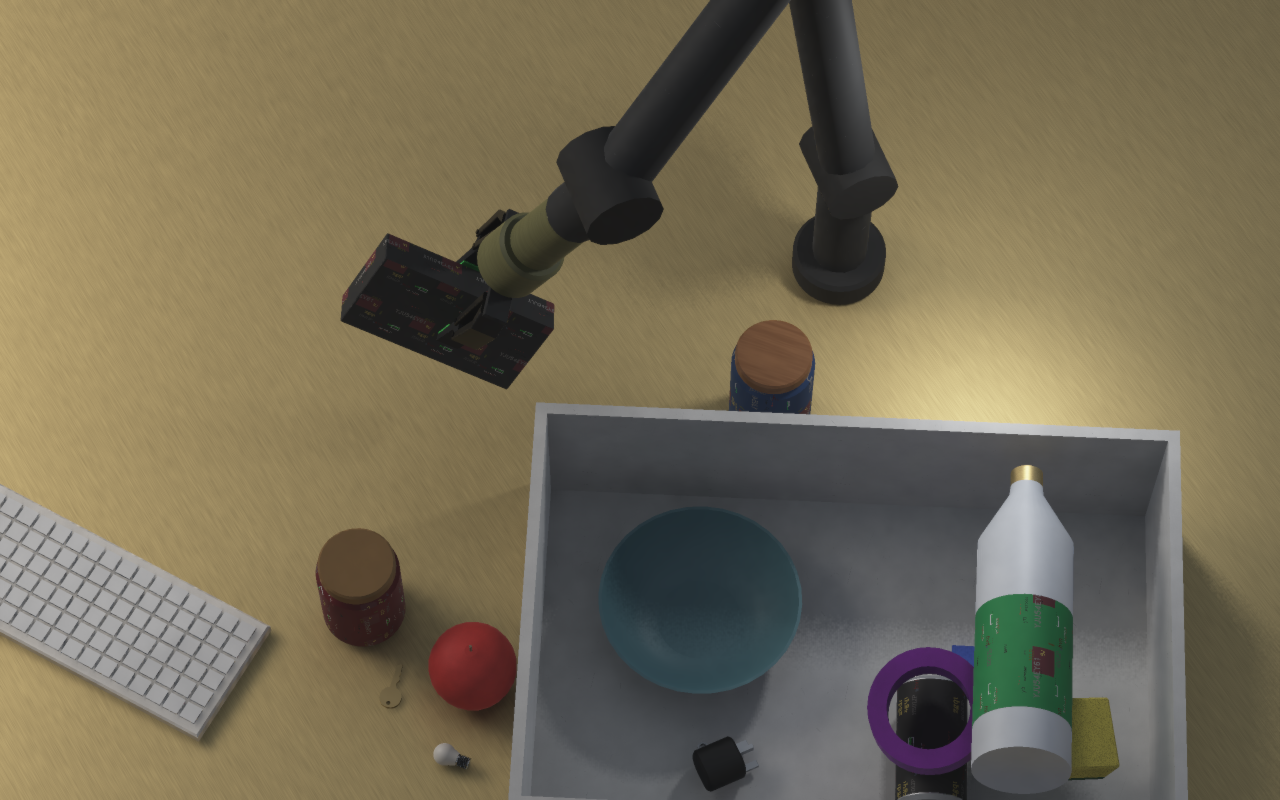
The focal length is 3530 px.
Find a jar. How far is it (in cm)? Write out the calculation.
Pixel: (772, 370)
Opposite edges: (770, 412), (774, 320)
Apparent size = sqrt((774 - 770)^2 + (412 - 320)^2) = 92 px
True size: about 8.8 cm
Depth = focal length * true size / apparent size = 3530 * 8.8 / 92 = 337.7 cm
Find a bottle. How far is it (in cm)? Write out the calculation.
Pixel: (1023, 644)
Opposite edges: (975, 628), (1072, 630)
Apparent size = sqrt((1072 - 975)^2 + (630 - 628)^2) = 97 px
True size: about 8.6 cm
Depth = focal length * true size / apparent size = 3530 * 8.6 / 97 = 313.0 cm
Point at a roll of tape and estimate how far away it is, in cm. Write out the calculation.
Pixel: (885, 693)
Opposite edges: (918, 773), (921, 648)
Apparent size = sqrt((921 - 918)^2 + (773 - 648)^2) = 125 px
True size: about 11.4 cm
Depth = focal length * true size / apparent size = 3530 * 11.4 / 125 = 321.9 cm
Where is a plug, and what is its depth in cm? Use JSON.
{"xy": [722, 762], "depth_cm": 327.3}
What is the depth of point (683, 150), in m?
3.615
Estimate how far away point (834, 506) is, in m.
3.432
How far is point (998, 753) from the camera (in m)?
3.087
